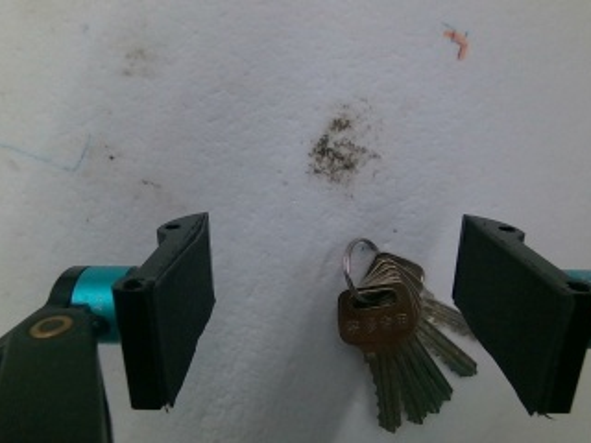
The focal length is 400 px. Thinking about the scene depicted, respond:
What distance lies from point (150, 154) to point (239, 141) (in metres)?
0.03

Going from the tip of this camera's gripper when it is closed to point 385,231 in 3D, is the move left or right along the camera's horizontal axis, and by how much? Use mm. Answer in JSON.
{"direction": "right", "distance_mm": 21}

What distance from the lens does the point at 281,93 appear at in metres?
0.14

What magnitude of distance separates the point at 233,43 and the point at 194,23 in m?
0.01

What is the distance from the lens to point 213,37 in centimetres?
13.3

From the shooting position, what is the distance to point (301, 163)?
0.446 feet

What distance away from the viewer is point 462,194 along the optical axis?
139mm

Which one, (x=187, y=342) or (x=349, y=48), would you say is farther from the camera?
(x=349, y=48)

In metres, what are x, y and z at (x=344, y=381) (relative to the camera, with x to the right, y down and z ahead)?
(0.017, 0.055, 0.139)

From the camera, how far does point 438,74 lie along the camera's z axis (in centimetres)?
13.7

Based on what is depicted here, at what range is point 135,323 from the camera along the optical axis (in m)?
0.07

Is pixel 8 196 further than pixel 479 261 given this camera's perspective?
Yes

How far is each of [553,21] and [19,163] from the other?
188 millimetres

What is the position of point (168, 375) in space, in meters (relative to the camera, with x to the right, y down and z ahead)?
(-0.023, 0.028, 0.072)

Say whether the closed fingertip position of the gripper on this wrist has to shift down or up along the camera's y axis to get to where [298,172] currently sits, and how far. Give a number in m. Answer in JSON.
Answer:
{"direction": "up", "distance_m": 0.024}

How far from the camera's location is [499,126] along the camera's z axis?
13.8 centimetres

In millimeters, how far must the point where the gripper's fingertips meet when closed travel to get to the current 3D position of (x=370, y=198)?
32

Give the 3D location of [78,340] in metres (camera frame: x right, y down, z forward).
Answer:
(-0.033, 0.018, 0.061)

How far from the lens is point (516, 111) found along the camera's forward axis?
138 mm

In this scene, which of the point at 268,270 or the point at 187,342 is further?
the point at 268,270

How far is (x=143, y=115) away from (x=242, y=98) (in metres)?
0.03

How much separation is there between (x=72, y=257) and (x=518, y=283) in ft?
0.43

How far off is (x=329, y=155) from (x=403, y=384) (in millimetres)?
83

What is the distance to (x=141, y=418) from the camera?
0.13 metres

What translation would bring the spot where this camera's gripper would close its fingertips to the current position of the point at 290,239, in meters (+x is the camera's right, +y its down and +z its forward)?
(-0.011, -0.001, 0.023)
